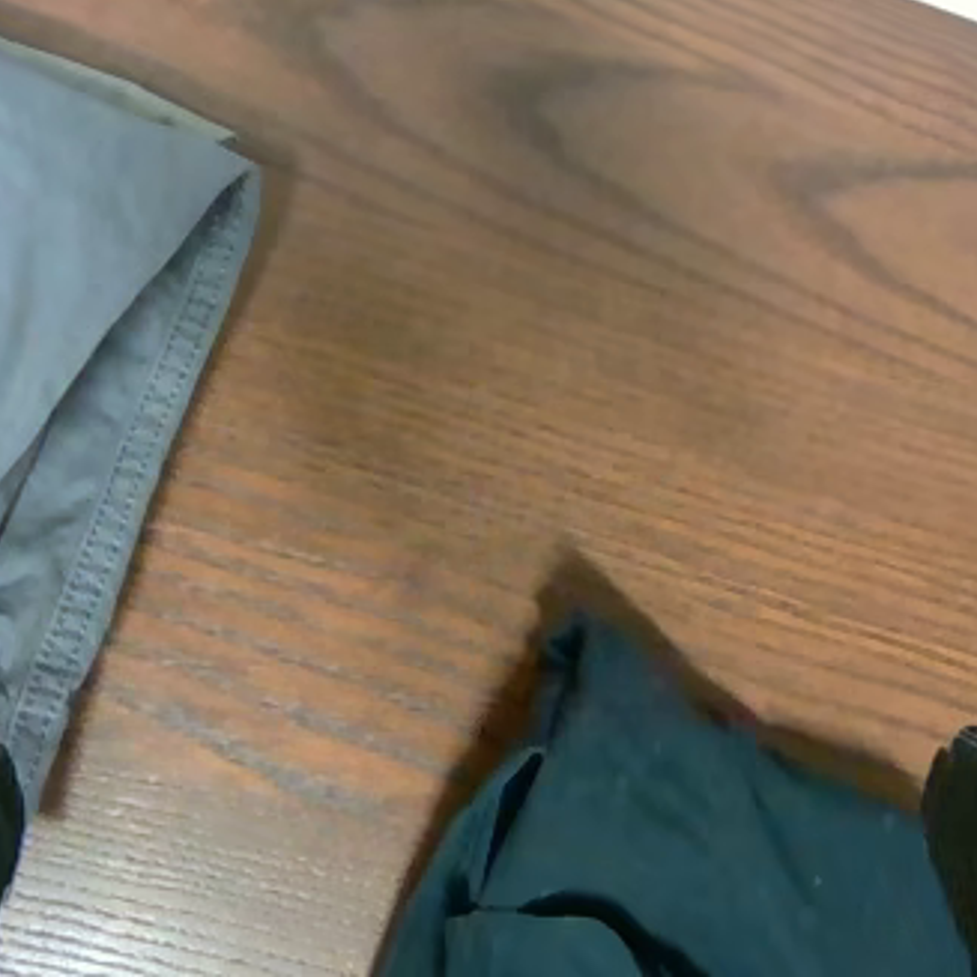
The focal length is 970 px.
Operator: How far away is the black fabric @ (652, 853) from the hand's fingertips, in m? A rough figure will do.
Robot: ~0.23 meters
